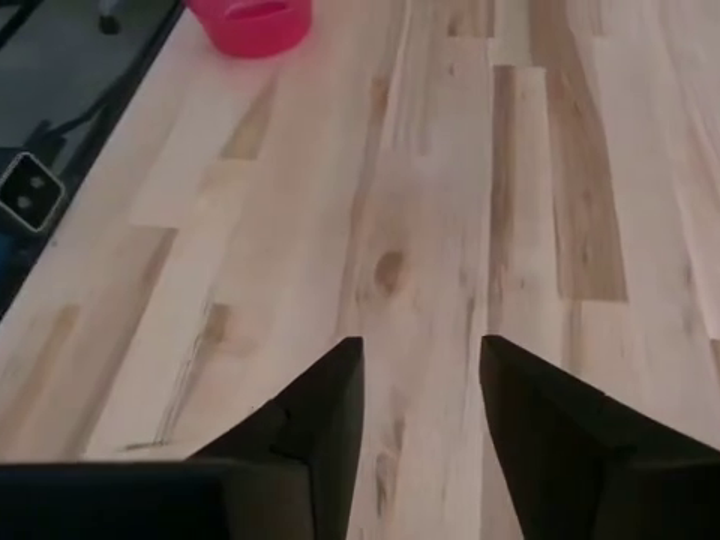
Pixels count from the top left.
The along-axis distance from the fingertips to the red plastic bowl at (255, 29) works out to 38.4 cm.
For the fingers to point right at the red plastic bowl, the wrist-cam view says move up.
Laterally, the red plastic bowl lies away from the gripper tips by 12.5 cm to the left.
